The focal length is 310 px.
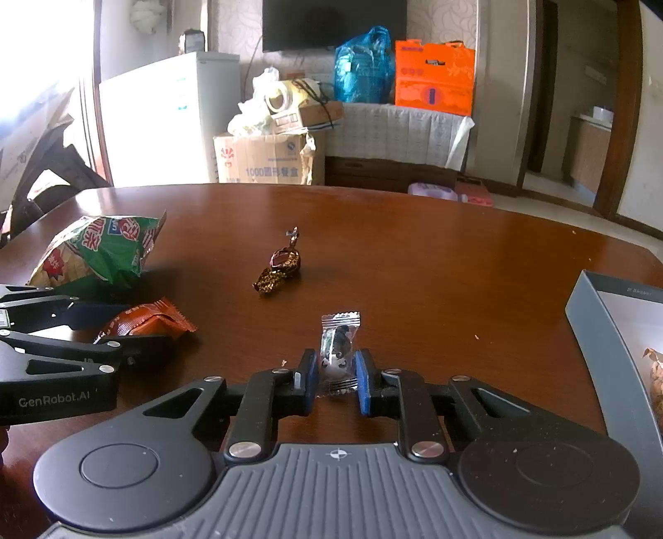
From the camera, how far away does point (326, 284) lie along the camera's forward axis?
0.25m

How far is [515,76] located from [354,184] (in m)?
1.38

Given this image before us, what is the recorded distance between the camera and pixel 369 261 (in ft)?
0.90

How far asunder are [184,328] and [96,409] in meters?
0.09

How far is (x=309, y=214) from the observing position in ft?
1.17

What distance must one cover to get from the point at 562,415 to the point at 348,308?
0.17 m

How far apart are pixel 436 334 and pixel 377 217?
0.19m

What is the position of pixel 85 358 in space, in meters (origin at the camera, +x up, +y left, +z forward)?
(-0.037, 0.126, 0.112)

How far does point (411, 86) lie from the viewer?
139.3 centimetres

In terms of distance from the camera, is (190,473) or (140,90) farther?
(140,90)

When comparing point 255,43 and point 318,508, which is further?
point 255,43

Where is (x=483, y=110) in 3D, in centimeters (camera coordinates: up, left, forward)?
(116.2, -97.9, 166.1)

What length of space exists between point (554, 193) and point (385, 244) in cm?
272.3

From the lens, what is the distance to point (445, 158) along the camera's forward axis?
1.56 metres

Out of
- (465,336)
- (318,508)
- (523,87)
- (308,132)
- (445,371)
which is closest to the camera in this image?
(318,508)

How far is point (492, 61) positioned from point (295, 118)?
1.42m

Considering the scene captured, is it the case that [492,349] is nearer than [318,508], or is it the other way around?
[318,508]

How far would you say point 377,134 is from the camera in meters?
1.57

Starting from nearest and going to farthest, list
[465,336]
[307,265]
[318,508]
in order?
[318,508] → [465,336] → [307,265]

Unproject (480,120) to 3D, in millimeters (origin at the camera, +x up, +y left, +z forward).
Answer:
(1102, -966, 1708)

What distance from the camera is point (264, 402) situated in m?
0.08

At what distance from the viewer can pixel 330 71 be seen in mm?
1761

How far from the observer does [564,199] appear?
6.731ft
